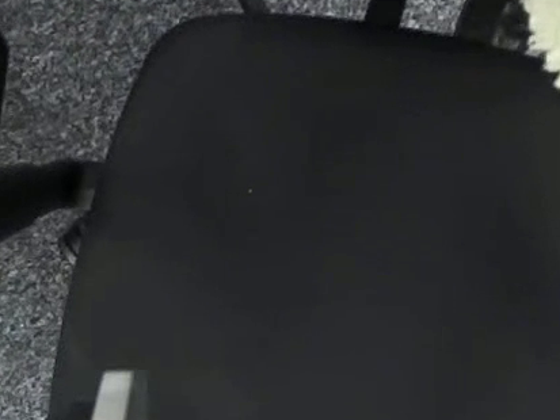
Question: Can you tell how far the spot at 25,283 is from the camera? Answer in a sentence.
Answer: The camera is 116.8 centimetres from the spot at 25,283.

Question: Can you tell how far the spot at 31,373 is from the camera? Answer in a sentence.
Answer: The camera is 116.9 centimetres from the spot at 31,373.

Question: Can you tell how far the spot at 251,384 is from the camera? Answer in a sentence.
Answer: The camera is 68.9 centimetres from the spot at 251,384.

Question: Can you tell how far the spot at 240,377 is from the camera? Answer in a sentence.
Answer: The camera is 68.8 centimetres from the spot at 240,377.

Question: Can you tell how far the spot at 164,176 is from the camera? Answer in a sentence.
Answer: The camera is 69.1 centimetres from the spot at 164,176.

